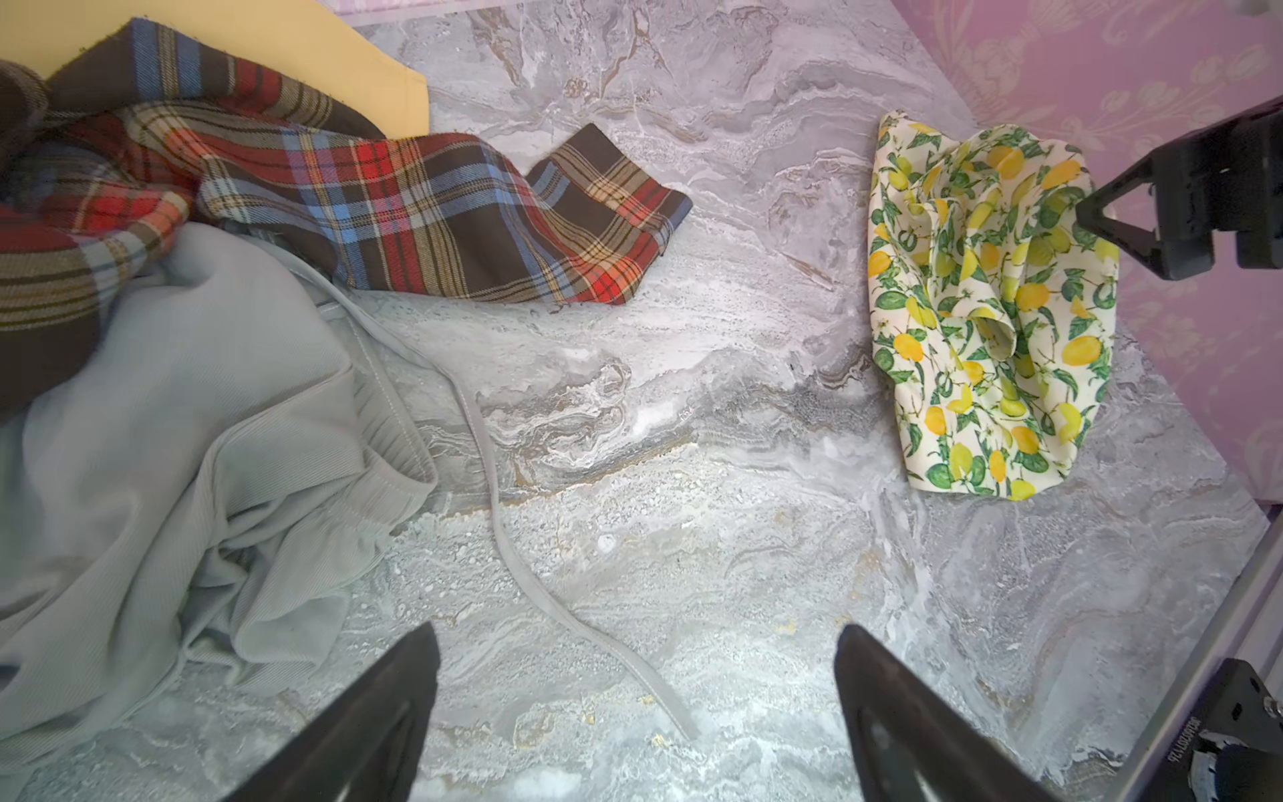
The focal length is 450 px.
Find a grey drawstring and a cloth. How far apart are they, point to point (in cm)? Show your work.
Grey drawstring: at (679, 711), depth ≈ 25.3 cm
Cloth: at (991, 277), depth ≈ 38.1 cm
Gap in the image plane ≈ 37.9 cm
Depth gap = 38.1 − 25.3 = 12.8 cm
Total distance = √(gap in the image plane² + depth gap²) = √(37.9² + 12.8²) = 40.0 cm
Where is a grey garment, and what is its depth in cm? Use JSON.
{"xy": [224, 463], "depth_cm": 18.1}
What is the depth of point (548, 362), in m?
0.295
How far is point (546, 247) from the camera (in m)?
0.281
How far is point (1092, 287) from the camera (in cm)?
33.2
